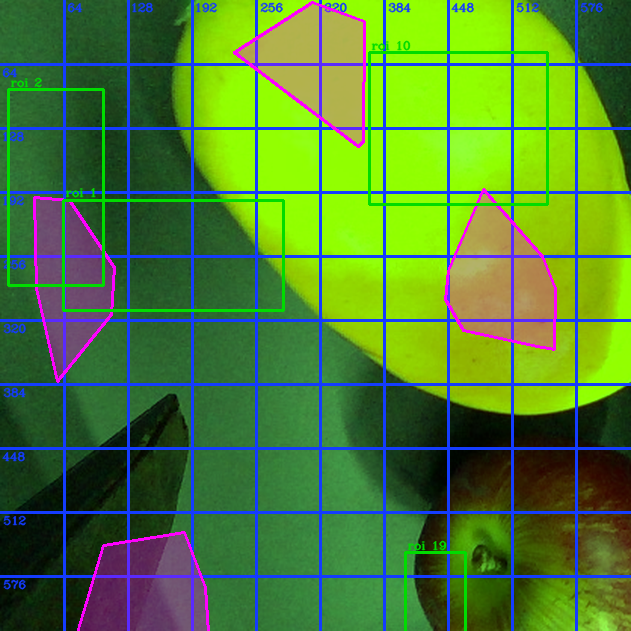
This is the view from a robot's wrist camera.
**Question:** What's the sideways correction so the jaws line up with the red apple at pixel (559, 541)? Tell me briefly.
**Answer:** 3.4 centimetres to the right or so.

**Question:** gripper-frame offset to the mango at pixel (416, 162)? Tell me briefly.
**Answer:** Move the gripper 0.2 centimetres to the left, 4.2 centimetres up and 0.3 centimetres forward.

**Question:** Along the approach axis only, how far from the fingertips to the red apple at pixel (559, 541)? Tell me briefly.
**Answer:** I'd say 1.0 centimetres.

